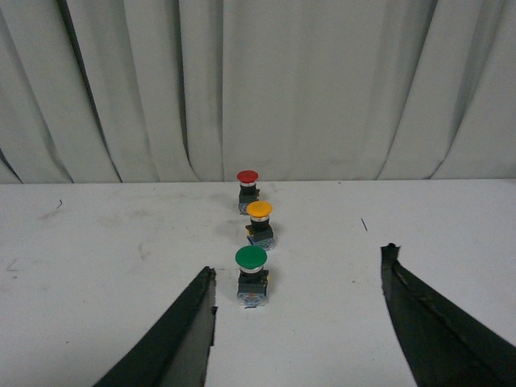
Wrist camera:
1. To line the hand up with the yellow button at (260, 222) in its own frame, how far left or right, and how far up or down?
Left by 0.7 centimetres and down by 20.2 centimetres
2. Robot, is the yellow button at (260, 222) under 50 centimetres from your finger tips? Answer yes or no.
Yes
